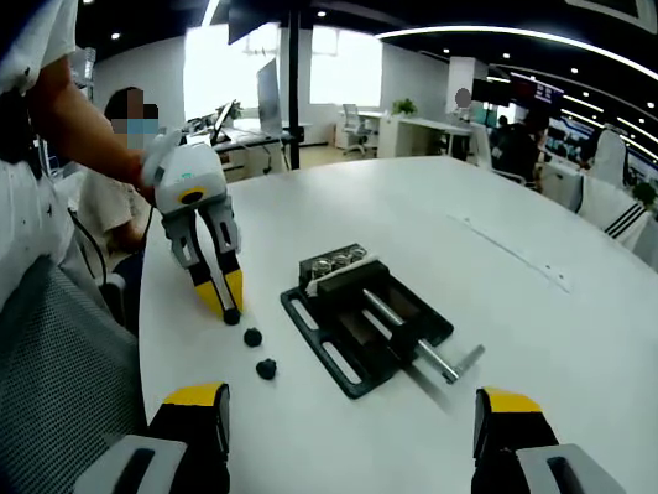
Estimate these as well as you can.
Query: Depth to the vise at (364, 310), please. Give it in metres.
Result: 0.253 m.
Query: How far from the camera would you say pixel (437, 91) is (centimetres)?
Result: 459.0 cm.
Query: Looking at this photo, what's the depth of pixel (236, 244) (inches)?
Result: 11.1 in.
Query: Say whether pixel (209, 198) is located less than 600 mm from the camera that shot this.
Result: Yes.
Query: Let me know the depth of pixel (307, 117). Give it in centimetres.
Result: 413.4 cm.
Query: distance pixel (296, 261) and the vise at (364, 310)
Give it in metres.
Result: 0.145 m.
